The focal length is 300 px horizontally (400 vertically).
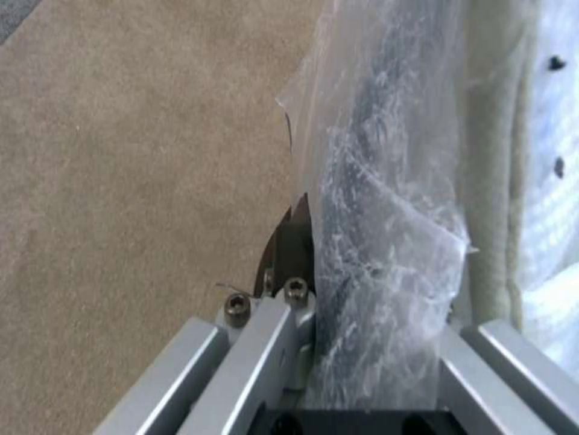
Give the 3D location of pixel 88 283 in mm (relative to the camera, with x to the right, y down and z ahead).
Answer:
(-250, 59, 364)

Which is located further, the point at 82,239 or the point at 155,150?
the point at 155,150

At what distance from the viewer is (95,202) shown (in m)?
0.401

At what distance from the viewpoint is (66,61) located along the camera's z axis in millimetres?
470

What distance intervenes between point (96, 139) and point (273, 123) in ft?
0.910

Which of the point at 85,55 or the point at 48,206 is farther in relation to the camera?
the point at 85,55

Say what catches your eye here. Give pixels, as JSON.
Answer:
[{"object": "crinkled translucent liner", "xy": [374, 241]}]

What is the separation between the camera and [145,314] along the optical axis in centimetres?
36.7

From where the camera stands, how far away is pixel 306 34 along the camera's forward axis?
2.087ft

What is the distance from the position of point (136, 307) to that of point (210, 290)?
91 millimetres

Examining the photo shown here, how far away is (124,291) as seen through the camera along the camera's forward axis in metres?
0.370

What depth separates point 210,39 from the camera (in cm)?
56.1

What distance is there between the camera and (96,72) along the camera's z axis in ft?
1.561

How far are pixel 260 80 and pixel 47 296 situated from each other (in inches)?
16.12

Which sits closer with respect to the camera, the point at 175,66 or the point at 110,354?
the point at 110,354

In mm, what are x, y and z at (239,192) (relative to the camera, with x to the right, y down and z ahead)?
(-77, -32, 459)

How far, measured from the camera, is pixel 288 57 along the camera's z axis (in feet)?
1.957
